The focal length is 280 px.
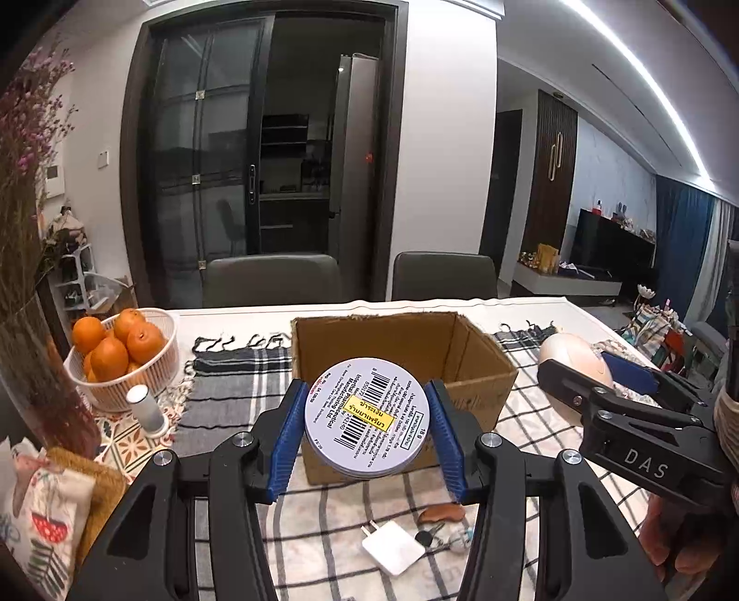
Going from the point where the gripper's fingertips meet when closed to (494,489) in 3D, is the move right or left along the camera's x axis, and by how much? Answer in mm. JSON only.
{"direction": "right", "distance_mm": 32}

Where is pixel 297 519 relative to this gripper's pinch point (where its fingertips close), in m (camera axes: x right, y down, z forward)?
(-0.076, 0.194, 0.120)

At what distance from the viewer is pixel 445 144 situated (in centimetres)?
132.5

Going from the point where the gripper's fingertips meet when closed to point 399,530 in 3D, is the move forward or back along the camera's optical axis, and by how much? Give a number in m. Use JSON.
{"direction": "forward", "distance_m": 0.100}

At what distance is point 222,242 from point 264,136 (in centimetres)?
210.3

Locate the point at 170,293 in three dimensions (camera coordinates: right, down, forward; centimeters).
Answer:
(-124.3, -13.4, 149.2)

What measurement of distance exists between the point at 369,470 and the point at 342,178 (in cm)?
168.5

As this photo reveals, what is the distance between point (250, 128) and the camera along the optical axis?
1154mm

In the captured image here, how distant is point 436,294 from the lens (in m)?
0.829

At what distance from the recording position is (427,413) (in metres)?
0.103

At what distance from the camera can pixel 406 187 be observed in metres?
1.412

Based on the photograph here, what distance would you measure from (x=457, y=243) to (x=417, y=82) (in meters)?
0.994

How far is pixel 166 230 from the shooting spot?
4.316 feet

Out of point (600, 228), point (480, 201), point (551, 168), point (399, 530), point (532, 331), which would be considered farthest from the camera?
point (600, 228)

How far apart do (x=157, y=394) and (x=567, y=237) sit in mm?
3675

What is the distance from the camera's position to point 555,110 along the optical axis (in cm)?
187.1

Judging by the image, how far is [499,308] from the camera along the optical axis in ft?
2.549

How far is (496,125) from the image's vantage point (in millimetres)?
2593

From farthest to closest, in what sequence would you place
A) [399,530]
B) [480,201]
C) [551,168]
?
[551,168], [480,201], [399,530]

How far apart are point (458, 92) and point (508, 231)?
1.990 metres

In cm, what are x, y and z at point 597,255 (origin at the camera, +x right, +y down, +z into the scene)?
(291.5, -74.4, 264.8)

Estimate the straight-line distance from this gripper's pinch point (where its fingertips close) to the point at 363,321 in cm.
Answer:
23.4

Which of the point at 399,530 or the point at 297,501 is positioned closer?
the point at 399,530

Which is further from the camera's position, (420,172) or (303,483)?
(420,172)

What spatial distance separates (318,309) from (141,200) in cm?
144.9

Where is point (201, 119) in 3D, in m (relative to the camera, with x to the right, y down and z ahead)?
(-0.886, -1.049, 1.064)

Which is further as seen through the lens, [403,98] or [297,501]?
[403,98]
